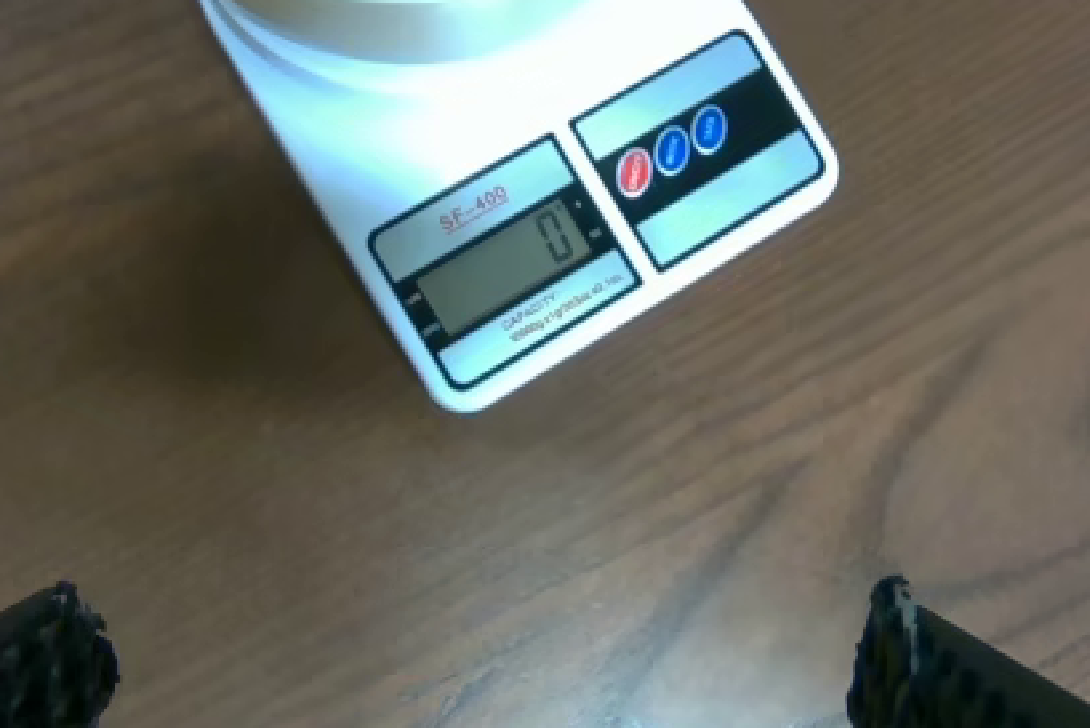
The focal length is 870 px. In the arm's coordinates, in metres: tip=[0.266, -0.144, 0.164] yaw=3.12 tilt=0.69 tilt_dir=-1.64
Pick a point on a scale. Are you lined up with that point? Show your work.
Scale: pixel (545, 174)
Where the gripper would land if lowered straight down: (461, 588)
Gap right in the picture ≈ 0.022 m
Gap up in the picture ≈ 0.124 m
Picture right, in the arm's axes = (cos(yaw), sin(yaw)) = (cos(3.12), sin(3.12)) = (-1.000, 0.022)
Picture up, in the arm's axes = (-sin(yaw), cos(yaw)) = (-0.022, -1.000)
Move = gap right × picture right + gap up × picture up = 0.022 × (-1.000, 0.022) + 0.124 × (-0.022, -1.000) = (-0.025, -0.124) m
New position = tip + move = (0.266, -0.144) + (-0.025, -0.124) = (0.241, -0.268) m
Distance to move = √((-0.025)² + (-0.124)²) = 0.126 m
Lined up (within 0.02 m)? 0.126 ≥ 0.02, so no
